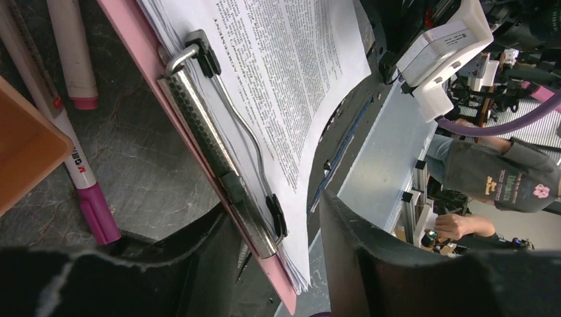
Q: How far is pixel (231, 183) from me, looking through this camera (mm)?
A: It's roughly 106 mm from the lens.
Q: how far away is pixel (62, 113) from the camera in this shot
Report lengths in mm.
A: 144 mm from the camera.
Q: How far does the camera sit from pixel (499, 303) (mm)?
A: Maybe 31 mm.
Q: Pixel (487, 40) vs pixel (398, 150): is the first one nearer the camera? Answer yes or no.
A: yes
Q: Quick check: how far is pixel (398, 150) from pixel (62, 113) (mm)?
A: roughly 639 mm
